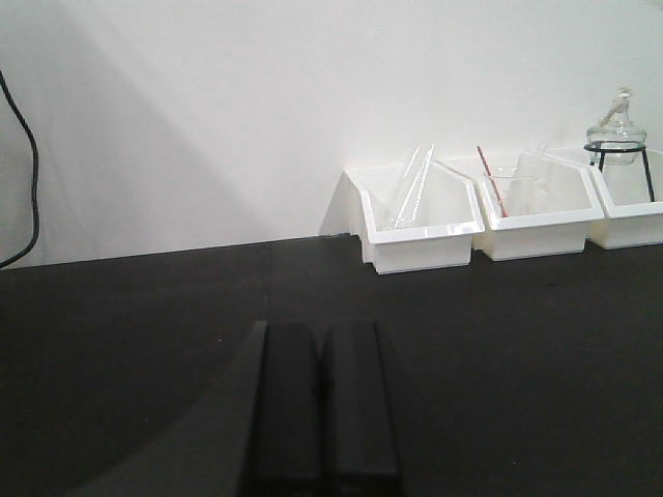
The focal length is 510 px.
Operator: Pixel x=363, y=23 and pixel x=427, y=467: which one is nearer to the camera?
Robot: Pixel x=427, y=467 is closer.
Operator: Give a pixel on the black tabletop, and its distance along the optical axis in millimetres. Write "missing" for anything that's not in the picture.
Robot: x=125, y=343, 568 mm
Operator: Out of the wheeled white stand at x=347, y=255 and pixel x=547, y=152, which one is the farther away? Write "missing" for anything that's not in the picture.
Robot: missing
Operator: What's the distance between pixel x=311, y=297 and pixel x=643, y=410 in millimetres? No need to be exact.
Robot: That's roughly 363 mm.
